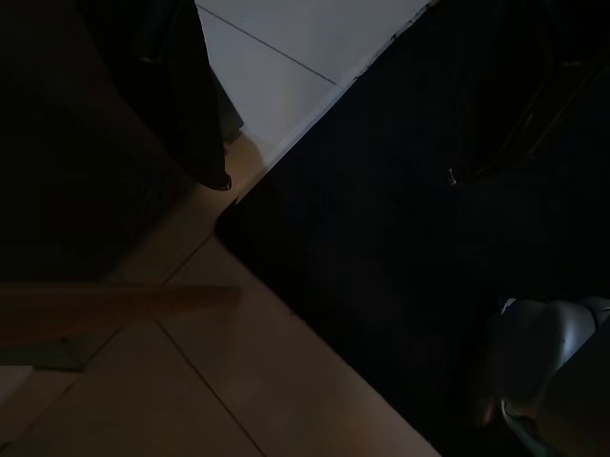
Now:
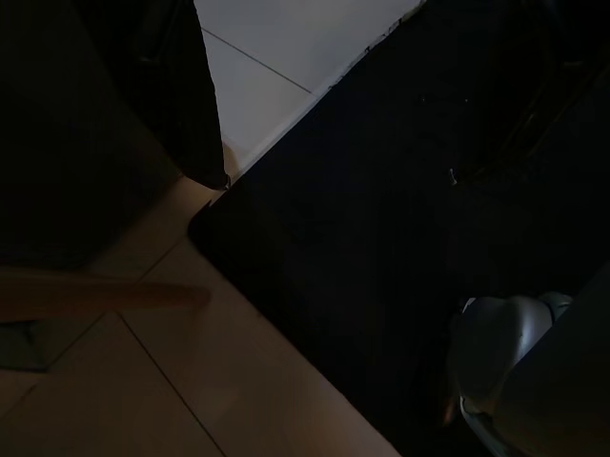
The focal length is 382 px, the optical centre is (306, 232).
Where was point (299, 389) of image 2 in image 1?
[335, 389]
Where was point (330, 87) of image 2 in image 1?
[355, 77]
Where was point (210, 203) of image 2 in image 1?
[236, 201]
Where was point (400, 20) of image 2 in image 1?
[428, 5]
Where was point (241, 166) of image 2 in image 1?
[267, 161]
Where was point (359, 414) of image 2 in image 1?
[396, 413]
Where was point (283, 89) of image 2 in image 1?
[306, 80]
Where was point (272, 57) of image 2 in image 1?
[293, 47]
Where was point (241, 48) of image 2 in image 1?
[261, 38]
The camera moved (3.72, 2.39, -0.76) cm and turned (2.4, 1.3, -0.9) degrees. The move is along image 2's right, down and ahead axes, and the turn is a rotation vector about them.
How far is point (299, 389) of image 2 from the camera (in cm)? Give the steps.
In image 1: (335, 389)
Lens distortion: small
With the camera's turn undone = (335, 389) rotated by (-2.4, -1.3, 0.9) degrees = (324, 408)
Disparity in x = 324 − 299 = 25 px
Pixels from centre = 324 − 306 = 18 px
Depth = (focal length × move right − pixels from centre × move ahead) / disparity = (382 × 3.72 − 18 × (-0.76)) / 25 = (1421.04 − (-13.68)) / 25 = 1434.72 / 25 = 57.4 cm
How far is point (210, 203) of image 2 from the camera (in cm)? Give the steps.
In image 1: (236, 201)
Lens distortion: small
With the camera's turn undone = (236, 201) rotated by (-2.4, -1.3, 0.9) degrees = (228, 216)
Disparity in x = 228 − 210 = 18 px
Pixels from centre = 228 − 306 = -78 px
Depth = (focal length × move right − pixels from centre × move ahead) / disparity = (382 × 3.72 − (-78) × (-0.76)) / 18 = (1421.04 − 59.28) / 18 = 1361.76 / 18 = 75.7 cm
